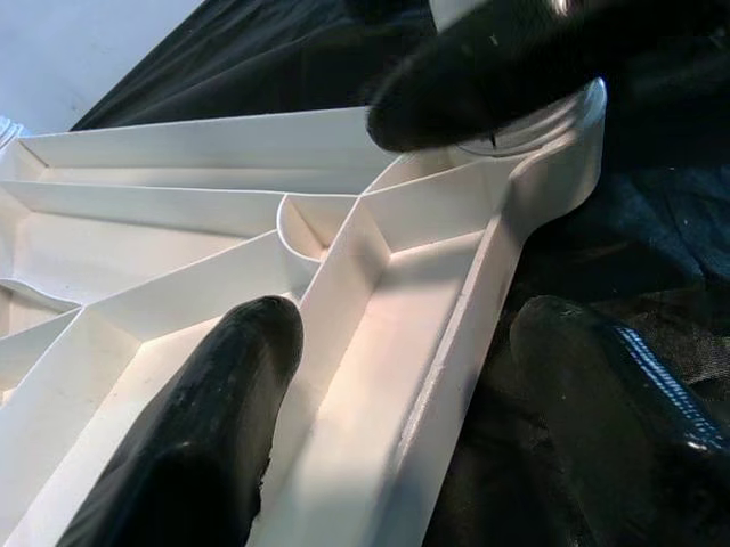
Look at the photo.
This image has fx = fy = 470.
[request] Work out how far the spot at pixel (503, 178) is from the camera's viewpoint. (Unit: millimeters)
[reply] 143 millimeters or so.
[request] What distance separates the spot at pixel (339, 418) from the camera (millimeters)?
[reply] The camera is 138 millimeters from the spot at pixel (339, 418).
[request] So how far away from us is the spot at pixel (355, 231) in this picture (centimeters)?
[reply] About 15.9 centimeters from the camera.
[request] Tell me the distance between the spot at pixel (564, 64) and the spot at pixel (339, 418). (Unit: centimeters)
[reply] The distance is about 10.7 centimeters.
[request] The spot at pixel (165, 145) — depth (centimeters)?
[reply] It's about 27.6 centimeters away.
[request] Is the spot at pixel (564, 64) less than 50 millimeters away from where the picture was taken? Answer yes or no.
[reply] no
